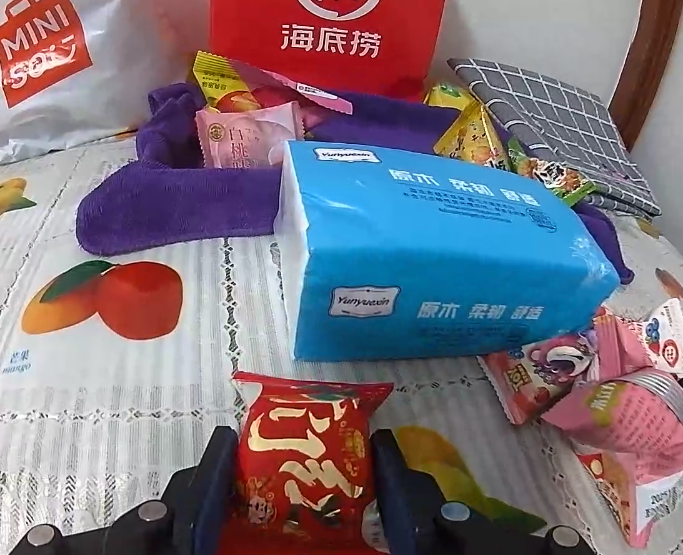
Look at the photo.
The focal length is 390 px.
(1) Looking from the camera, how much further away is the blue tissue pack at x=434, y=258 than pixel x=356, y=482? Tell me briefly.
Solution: The blue tissue pack at x=434, y=258 is farther by 1.5 in.
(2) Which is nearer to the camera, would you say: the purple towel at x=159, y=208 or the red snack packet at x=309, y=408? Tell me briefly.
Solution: It looks like the red snack packet is nearer.
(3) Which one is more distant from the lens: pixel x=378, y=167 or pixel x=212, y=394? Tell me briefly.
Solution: Pixel x=378, y=167 is further away.
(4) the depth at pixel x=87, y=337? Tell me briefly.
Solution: Approximately 5.3 in.
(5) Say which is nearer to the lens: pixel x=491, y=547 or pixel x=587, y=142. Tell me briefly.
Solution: Pixel x=491, y=547.
